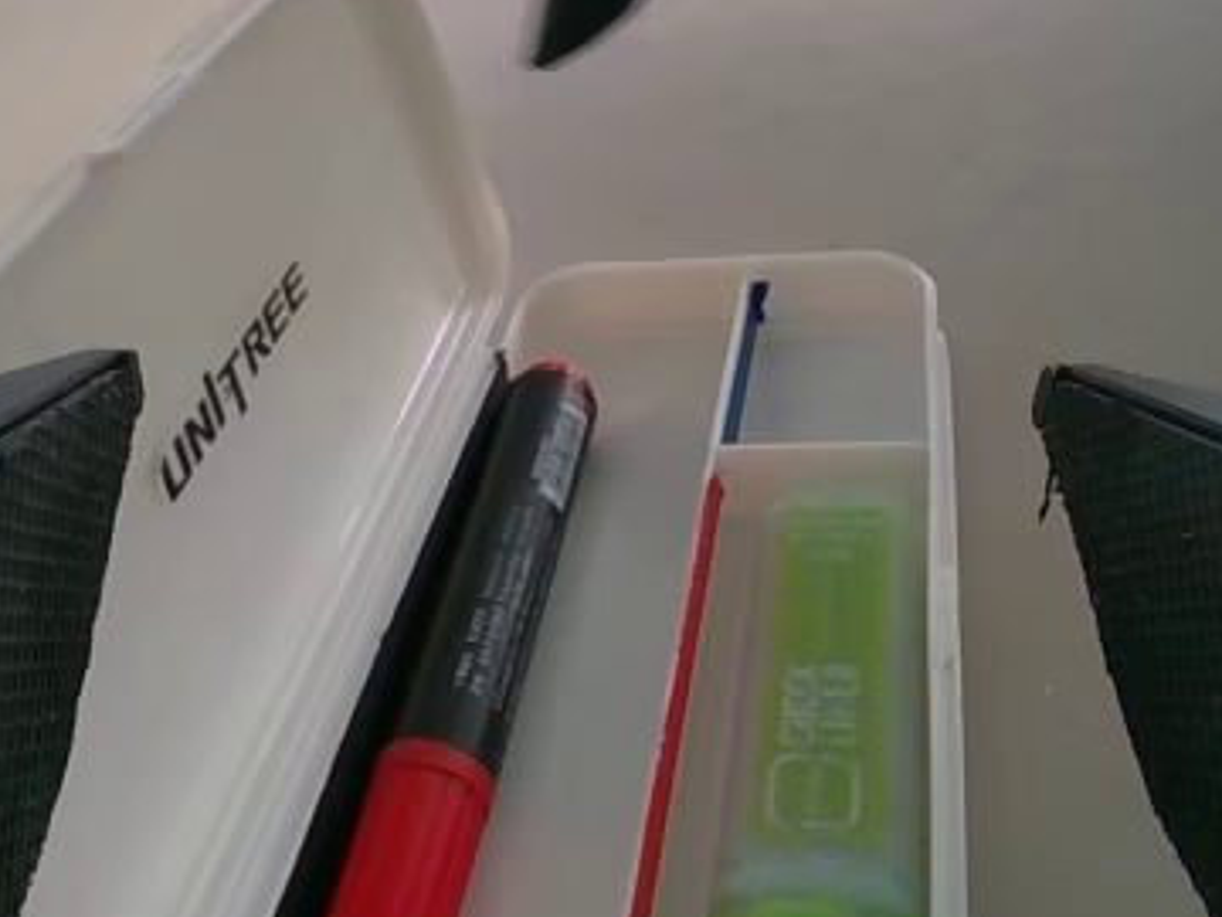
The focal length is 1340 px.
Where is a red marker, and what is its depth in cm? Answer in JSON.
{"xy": [415, 843], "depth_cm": 17.8}
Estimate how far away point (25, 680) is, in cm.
7.8
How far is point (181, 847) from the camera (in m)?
0.173
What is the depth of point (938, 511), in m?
0.208
